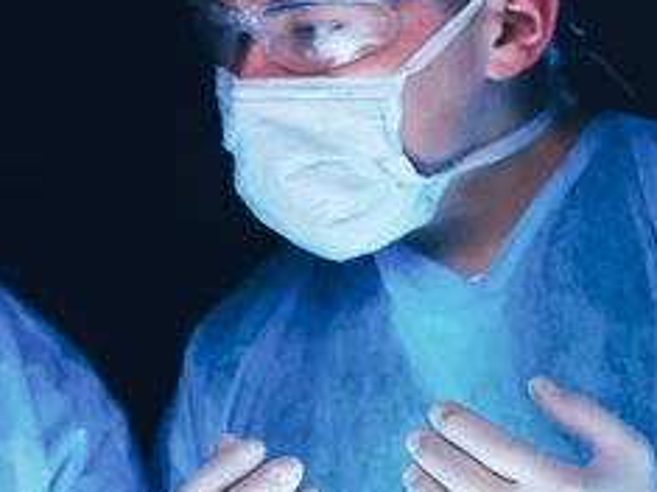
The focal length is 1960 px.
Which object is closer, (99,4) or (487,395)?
(487,395)

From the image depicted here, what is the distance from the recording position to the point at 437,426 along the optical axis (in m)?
2.00

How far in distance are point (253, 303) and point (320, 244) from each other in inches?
8.0

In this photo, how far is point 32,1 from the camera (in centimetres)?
272

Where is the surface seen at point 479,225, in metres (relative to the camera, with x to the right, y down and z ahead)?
(0.18, -0.03, 2.34)

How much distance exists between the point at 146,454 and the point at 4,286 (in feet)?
0.96

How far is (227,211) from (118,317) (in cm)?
22

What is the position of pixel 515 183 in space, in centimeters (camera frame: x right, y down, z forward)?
(22, -8, 234)

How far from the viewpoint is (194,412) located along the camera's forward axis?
239 cm

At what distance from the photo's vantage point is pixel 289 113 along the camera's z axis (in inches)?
86.8

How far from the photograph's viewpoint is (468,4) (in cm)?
227

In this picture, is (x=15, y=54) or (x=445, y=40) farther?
(x=15, y=54)

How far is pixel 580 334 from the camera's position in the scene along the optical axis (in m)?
2.25

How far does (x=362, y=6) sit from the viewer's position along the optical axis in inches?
87.0

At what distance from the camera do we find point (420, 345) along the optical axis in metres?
2.32

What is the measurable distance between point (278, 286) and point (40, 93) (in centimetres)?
51

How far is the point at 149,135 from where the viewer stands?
2.72 metres

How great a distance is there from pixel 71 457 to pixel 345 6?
2.06 ft

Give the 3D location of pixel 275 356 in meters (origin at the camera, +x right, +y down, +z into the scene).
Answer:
(-0.06, 0.13, 2.37)

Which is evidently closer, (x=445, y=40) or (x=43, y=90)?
(x=445, y=40)

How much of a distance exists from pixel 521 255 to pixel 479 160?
0.12 meters
